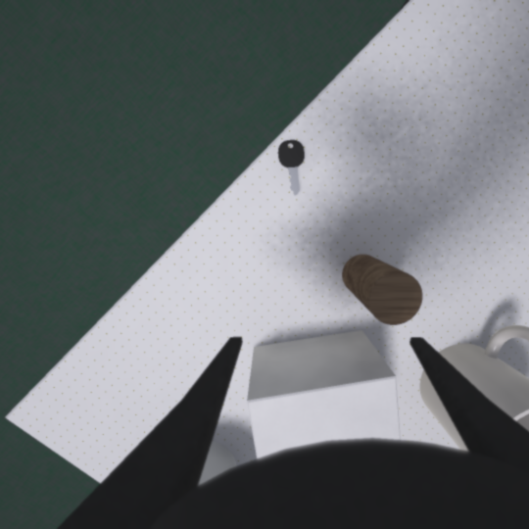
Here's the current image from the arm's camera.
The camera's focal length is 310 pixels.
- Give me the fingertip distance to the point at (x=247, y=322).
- Estimated at 5.7 inches.
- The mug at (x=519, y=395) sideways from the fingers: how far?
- Probably 5.4 inches to the right.
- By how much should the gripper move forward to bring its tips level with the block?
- Estimated 1.7 inches.
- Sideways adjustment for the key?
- 0.7 inches to the left.
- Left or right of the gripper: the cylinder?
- Looks like right.
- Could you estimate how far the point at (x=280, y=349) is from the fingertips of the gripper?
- Around 5.3 inches, I'd say.
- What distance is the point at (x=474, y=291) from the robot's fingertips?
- Around 8.2 inches, I'd say.
